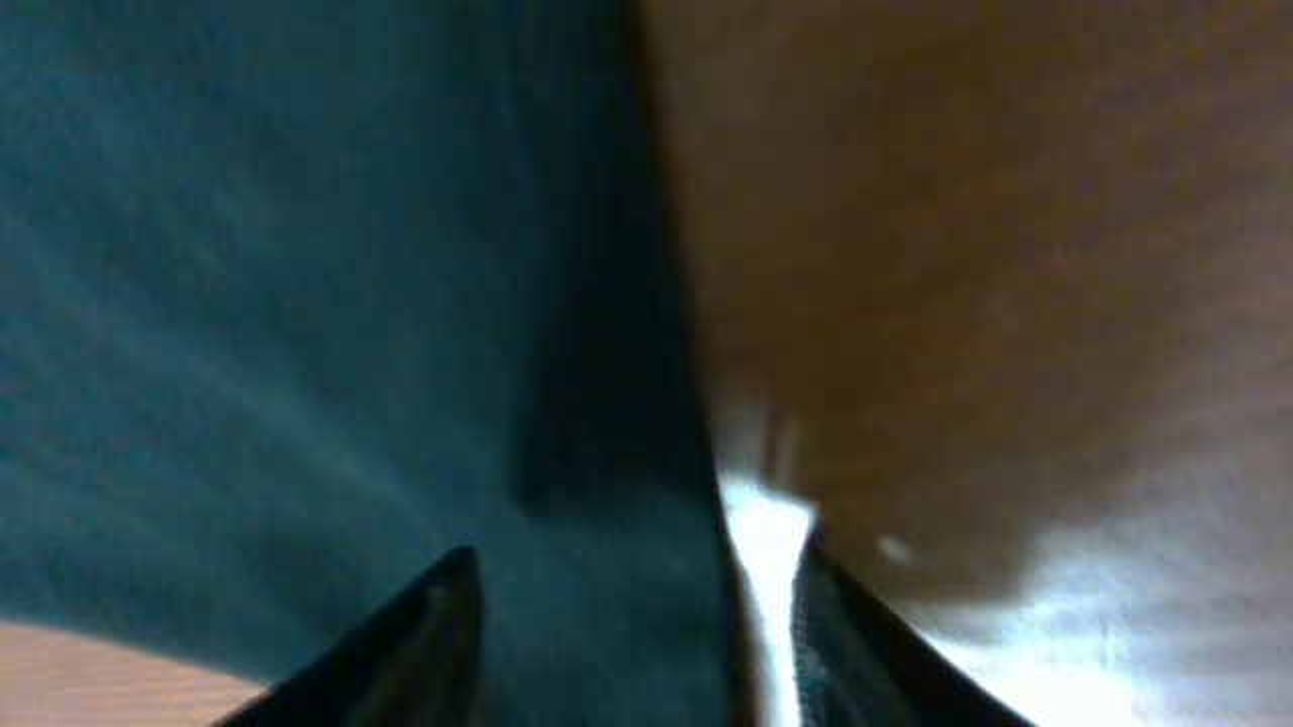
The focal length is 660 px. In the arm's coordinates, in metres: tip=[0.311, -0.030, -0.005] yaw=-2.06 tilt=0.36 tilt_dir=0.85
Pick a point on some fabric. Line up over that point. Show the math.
Fabric: pixel (344, 352)
Going straight down, the gripper lands at: (658, 567)
Error right in the image: about -0.058 m
Error up in the image: about 0.028 m
Image right, in the arm's axes = (cos(yaw), sin(yaw)) = (cos(-2.06), sin(-2.06)) = (-0.470, -0.883)
Image up, in the arm's axes = (-sin(yaw), cos(yaw)) = (0.883, -0.470)
Move = error right * image right + error up * image up = -0.058 * (-0.470, -0.883) + 0.028 * (0.883, -0.470) = (0.052, 0.038) m
Target = tip + move = (0.311, -0.030) + (0.052, 0.038) = (0.363, 0.008) m
Distance to move = sqrt(0.052^2 + 0.038^2) = 0.064 m
Already lined up (within 0.02 m)? 0.064 >= 0.02, so no
